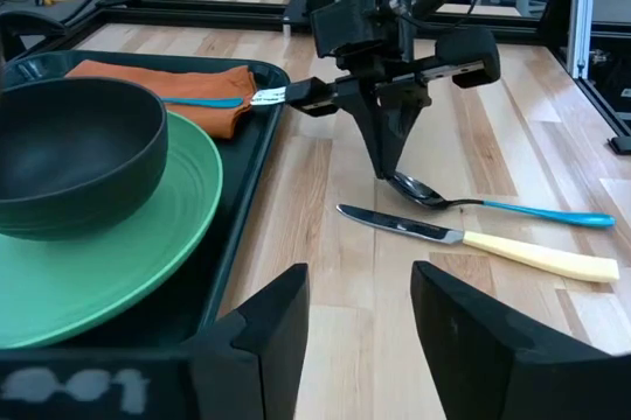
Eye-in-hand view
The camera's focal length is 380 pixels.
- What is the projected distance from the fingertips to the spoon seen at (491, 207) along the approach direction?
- 8.8 inches
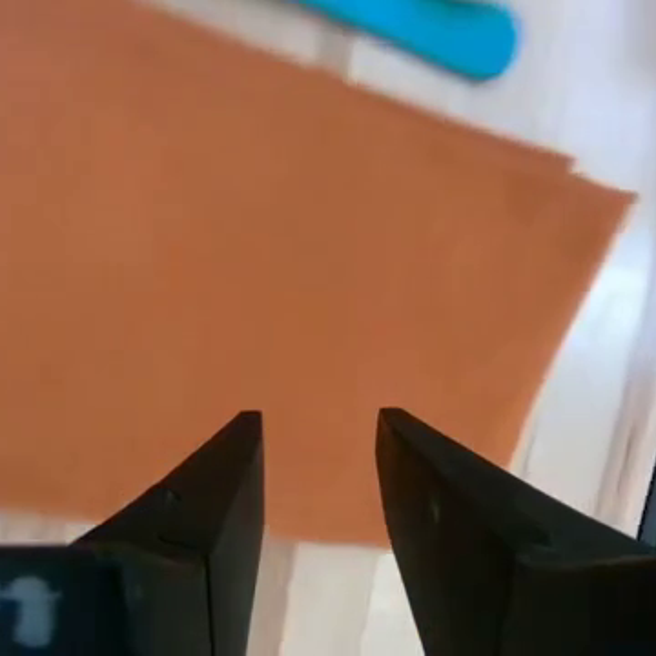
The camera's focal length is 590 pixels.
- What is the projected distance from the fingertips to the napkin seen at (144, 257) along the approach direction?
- 1.6 inches
